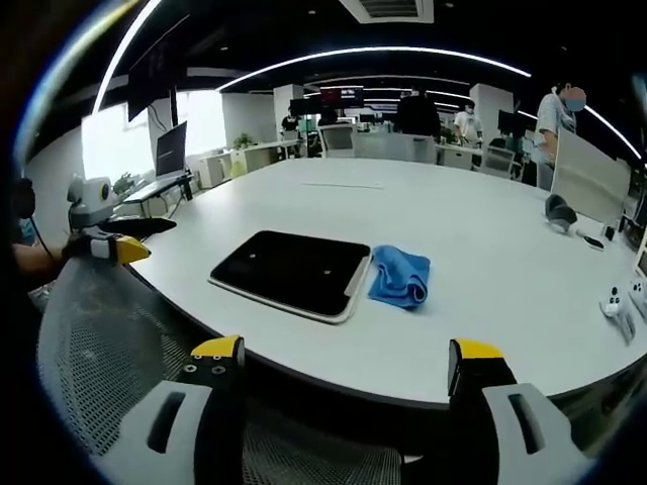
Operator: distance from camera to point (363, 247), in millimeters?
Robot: Close to 338mm.
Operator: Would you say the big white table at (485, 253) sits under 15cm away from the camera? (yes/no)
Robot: No.
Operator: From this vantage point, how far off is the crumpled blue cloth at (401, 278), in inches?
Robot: Roughly 9in from the viewpoint.
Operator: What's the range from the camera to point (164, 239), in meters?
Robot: Depth: 0.43m.
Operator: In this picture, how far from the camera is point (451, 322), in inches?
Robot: The depth is 8in.
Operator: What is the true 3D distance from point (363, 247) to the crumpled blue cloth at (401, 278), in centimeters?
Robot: Best guess: 11cm.
